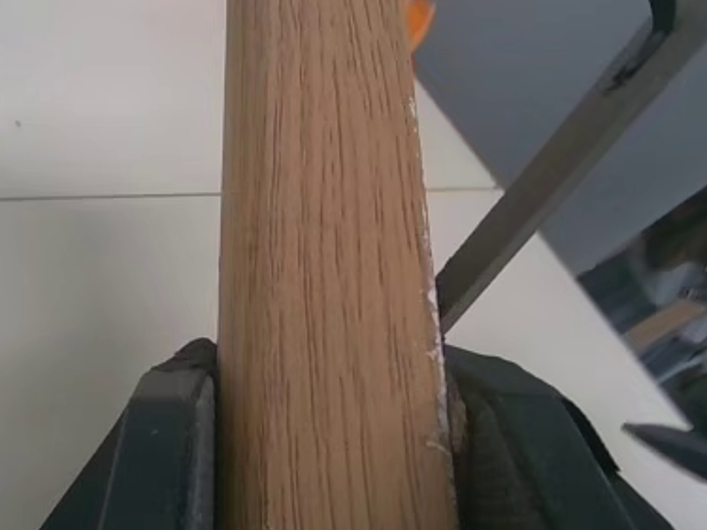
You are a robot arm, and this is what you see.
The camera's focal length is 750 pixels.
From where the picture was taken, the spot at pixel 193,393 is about 8.2 centimeters away.
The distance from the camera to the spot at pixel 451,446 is 8.6 centimeters.
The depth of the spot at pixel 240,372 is 9.0 centimeters.
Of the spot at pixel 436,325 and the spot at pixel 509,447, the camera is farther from the spot at pixel 436,325.
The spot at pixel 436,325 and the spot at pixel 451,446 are 1.6 centimeters apart.
